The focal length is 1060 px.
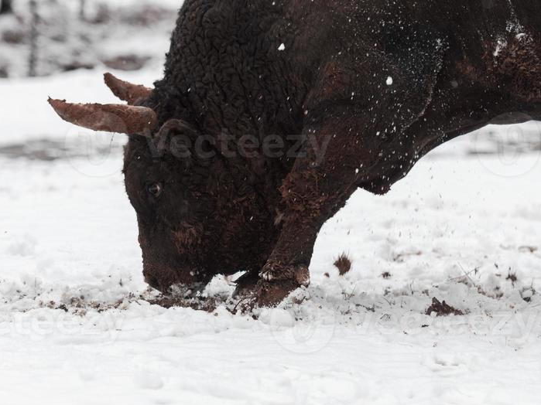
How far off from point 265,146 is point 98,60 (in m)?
22.2

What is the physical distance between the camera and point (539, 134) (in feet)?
60.7

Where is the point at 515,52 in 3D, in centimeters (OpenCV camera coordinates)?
(146, -90, 619)

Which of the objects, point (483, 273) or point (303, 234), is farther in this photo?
point (483, 273)

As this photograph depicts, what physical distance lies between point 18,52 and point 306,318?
23.1 m

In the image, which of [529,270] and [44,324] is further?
[529,270]

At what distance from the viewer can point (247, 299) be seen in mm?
6737

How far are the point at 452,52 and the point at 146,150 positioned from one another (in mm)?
2145

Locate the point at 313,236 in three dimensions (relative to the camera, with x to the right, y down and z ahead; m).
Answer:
(0.28, 0.22, 6.81)

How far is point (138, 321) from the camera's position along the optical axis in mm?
6113

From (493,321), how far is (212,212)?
6.58 feet

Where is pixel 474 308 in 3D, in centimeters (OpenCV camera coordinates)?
(135, 70, 691)

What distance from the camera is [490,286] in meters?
7.59

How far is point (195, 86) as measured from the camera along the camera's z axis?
23.7ft

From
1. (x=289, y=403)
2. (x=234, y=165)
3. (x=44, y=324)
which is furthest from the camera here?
(x=234, y=165)

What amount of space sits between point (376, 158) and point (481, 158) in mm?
9019

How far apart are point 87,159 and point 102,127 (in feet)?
31.8

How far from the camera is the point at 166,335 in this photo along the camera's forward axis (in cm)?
585

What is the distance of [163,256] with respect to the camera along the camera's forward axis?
7171mm

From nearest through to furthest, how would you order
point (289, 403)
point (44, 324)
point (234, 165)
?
point (289, 403), point (44, 324), point (234, 165)

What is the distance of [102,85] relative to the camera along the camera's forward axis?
2371cm

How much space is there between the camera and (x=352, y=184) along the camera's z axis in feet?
21.9

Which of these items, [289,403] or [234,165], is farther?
[234,165]
